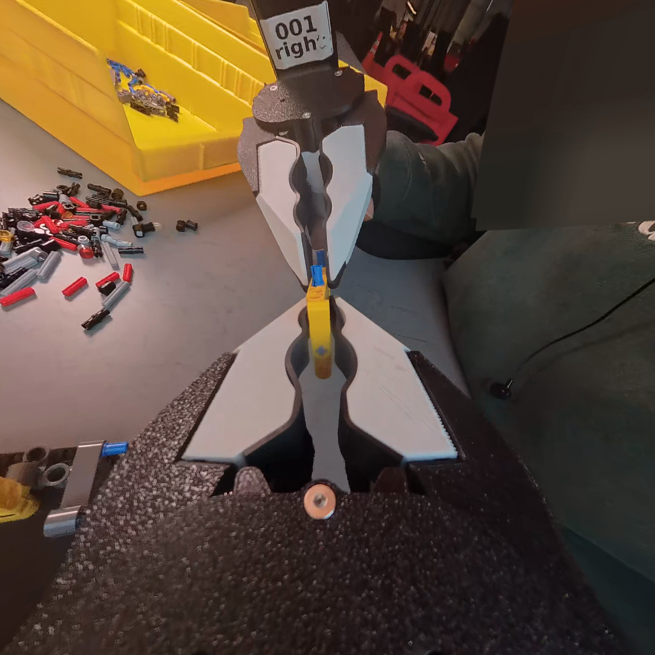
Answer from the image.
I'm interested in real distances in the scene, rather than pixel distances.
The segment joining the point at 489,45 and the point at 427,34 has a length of 143.5 inches.
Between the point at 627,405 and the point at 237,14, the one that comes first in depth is the point at 627,405.
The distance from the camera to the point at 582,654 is 1.4 inches.
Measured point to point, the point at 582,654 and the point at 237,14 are 28.6 inches apart.
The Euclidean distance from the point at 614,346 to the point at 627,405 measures 1.4 inches.
